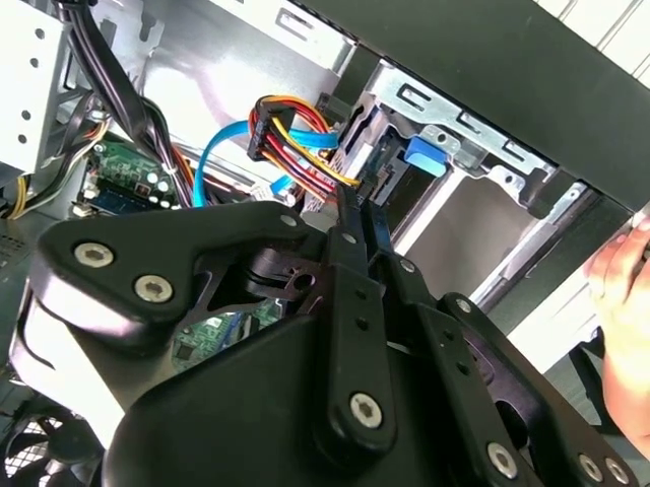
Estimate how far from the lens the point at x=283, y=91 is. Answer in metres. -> Roughly 0.298 metres.
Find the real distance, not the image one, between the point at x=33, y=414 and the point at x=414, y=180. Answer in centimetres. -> ~37.2 centimetres
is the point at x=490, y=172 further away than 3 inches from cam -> Yes.
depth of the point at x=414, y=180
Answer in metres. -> 0.174 metres or so.
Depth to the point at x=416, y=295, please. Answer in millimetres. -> 113 millimetres or so.
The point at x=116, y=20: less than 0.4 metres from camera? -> Yes.
